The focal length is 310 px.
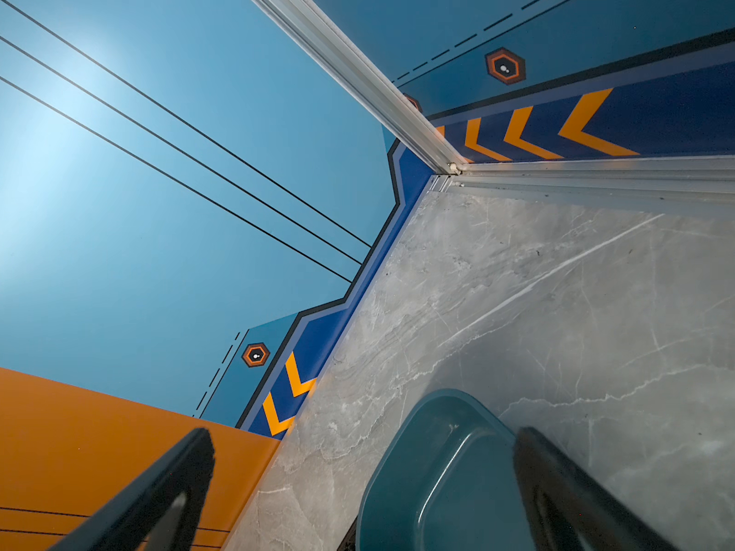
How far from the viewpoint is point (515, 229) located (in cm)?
35.7

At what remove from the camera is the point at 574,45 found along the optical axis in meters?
0.262

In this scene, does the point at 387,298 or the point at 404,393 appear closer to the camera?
the point at 404,393

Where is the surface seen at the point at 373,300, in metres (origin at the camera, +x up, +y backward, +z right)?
(-0.039, -0.528, 0.009)

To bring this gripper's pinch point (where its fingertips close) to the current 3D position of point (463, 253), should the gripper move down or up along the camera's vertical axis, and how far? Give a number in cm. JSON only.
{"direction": "up", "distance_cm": 7.5}

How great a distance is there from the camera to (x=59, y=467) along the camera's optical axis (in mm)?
470

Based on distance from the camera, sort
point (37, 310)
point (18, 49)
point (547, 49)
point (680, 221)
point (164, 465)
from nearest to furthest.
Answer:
point (164, 465) < point (680, 221) < point (547, 49) < point (18, 49) < point (37, 310)

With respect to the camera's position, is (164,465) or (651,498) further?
(651,498)

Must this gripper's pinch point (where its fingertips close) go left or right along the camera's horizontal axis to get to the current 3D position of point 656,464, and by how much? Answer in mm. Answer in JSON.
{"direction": "right", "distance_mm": 181}

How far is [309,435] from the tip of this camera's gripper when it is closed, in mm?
466

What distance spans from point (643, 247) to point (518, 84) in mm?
200

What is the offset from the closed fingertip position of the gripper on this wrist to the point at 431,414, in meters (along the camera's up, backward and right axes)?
(-0.066, -0.181, 0.059)

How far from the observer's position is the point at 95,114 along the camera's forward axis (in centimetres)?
38.0

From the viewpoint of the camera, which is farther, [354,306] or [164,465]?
[354,306]

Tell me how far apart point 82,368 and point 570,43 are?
691mm

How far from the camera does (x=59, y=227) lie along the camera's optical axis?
0.394 meters

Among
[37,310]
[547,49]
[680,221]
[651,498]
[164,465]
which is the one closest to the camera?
[164,465]

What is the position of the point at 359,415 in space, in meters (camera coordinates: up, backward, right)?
(-0.180, -0.433, -0.011)

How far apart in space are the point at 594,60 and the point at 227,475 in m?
0.767

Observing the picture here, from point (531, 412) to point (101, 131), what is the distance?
56.7 cm

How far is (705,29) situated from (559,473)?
29.1cm

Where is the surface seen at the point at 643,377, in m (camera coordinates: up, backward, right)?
(-0.065, -0.218, 0.189)

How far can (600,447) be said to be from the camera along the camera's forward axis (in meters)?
0.221

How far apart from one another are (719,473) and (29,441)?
0.743 meters

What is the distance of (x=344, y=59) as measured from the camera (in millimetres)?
445

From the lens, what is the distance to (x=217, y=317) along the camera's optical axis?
0.504 meters

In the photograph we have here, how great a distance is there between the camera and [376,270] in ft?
1.956
